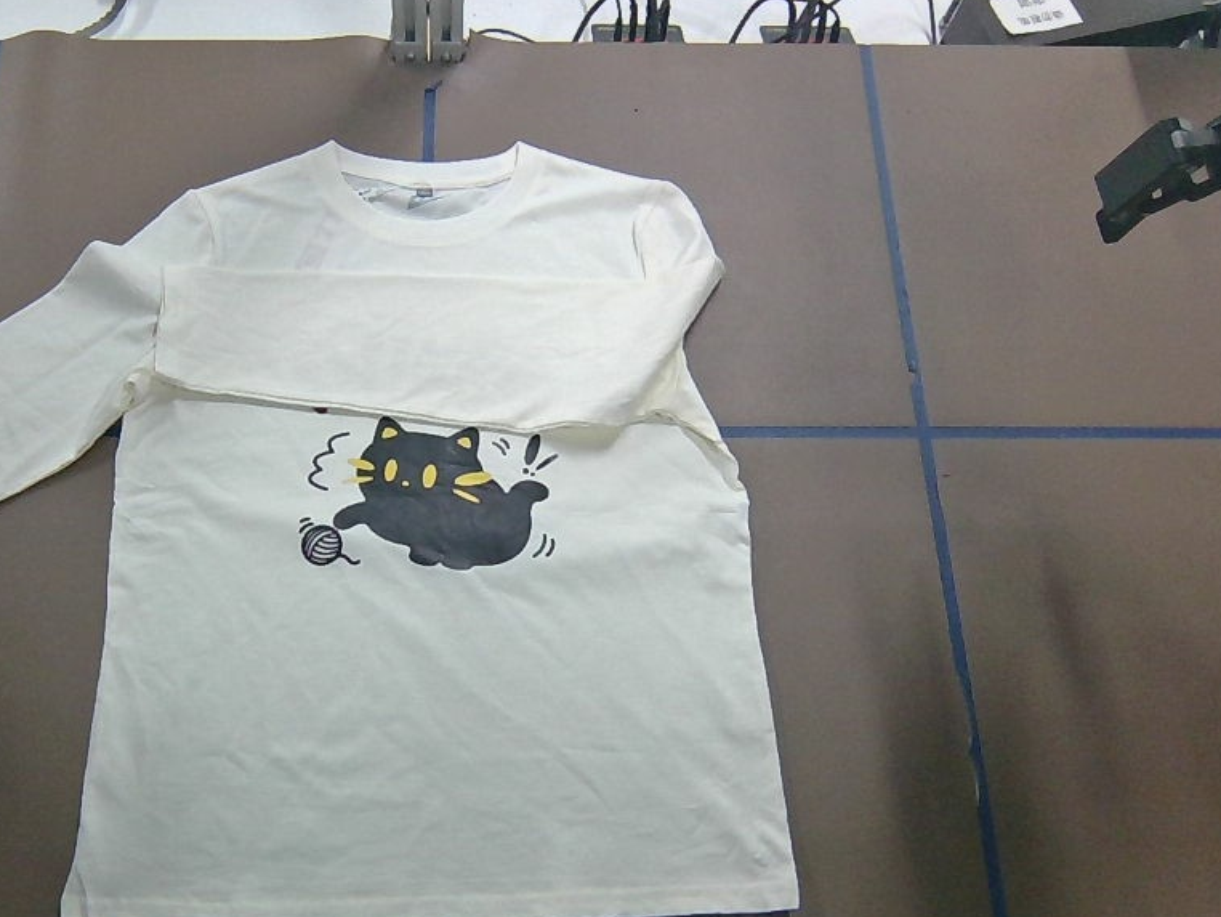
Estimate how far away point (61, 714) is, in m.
0.817
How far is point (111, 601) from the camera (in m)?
0.844
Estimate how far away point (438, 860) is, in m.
0.779
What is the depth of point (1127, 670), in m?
0.833
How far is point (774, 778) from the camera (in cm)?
79.8
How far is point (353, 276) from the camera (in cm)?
94.1
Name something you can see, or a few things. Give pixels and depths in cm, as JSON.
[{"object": "aluminium frame post", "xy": [427, 26], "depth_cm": 99.1}]
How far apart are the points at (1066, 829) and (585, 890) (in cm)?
34.6
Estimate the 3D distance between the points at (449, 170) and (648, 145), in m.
0.180
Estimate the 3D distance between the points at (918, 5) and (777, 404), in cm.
59.9
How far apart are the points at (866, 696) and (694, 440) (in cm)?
23.6
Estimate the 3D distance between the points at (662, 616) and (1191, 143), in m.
0.429
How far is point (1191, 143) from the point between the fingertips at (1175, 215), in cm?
11.6
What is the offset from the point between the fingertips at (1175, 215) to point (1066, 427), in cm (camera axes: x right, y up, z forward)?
4.6, -10.5, 20.8
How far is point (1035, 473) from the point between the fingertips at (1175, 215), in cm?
24.5
